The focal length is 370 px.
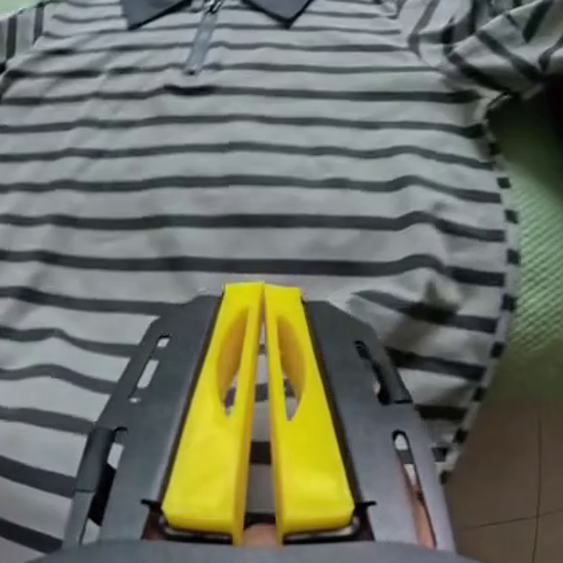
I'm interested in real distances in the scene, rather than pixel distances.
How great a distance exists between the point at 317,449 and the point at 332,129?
0.245m

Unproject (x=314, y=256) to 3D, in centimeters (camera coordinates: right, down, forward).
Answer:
(2.1, -1.6, 22.8)

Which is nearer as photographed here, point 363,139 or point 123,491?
point 123,491

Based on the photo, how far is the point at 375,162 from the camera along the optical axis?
0.251 m

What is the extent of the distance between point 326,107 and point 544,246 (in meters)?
0.190

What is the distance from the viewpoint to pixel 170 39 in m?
0.301

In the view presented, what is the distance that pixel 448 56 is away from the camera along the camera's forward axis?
25.7 cm

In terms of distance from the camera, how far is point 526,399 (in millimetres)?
241

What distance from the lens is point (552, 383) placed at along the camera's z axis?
0.233 metres

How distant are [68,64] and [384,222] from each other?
327 mm

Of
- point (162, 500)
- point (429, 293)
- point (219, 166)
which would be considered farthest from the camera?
point (219, 166)

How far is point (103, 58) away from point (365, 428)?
0.378m

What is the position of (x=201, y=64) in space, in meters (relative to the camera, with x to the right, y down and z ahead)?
(-0.067, -0.185, 0.286)

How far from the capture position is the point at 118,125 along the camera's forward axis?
27.3 centimetres

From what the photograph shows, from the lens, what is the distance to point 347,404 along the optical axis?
77 millimetres

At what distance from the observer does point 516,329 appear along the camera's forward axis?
21.8cm

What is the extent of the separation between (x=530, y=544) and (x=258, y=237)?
0.725m

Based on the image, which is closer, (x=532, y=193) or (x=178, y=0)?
(x=532, y=193)

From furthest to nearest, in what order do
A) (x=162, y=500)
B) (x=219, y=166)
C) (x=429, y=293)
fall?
(x=219, y=166) > (x=429, y=293) > (x=162, y=500)

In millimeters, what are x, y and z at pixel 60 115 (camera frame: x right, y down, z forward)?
(-191, -147, 276)

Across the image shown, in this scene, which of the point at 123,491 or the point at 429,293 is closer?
the point at 123,491

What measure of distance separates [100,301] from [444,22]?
1.328 ft

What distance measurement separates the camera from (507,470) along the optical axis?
1.753 ft
